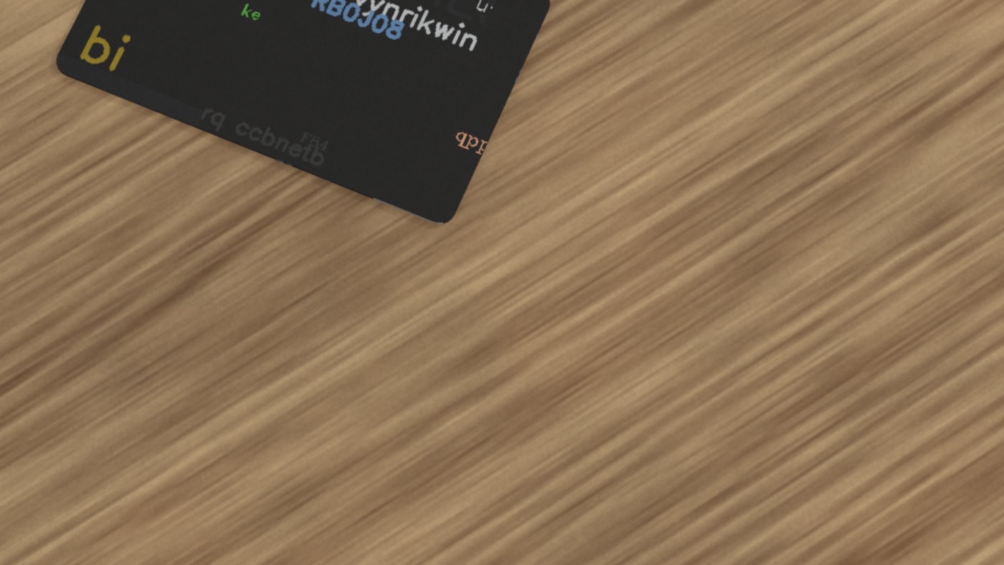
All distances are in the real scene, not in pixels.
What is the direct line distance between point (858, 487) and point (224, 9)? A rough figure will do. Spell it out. Sixteen centimetres
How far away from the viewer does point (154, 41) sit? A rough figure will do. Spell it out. Sixty centimetres
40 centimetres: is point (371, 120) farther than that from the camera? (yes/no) Yes
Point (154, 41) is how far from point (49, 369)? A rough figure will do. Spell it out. Seven centimetres
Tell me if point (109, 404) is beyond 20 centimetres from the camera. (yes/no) Yes
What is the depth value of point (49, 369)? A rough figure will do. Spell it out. Fifty-eight centimetres
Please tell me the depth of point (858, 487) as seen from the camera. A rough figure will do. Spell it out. Fifty-seven centimetres
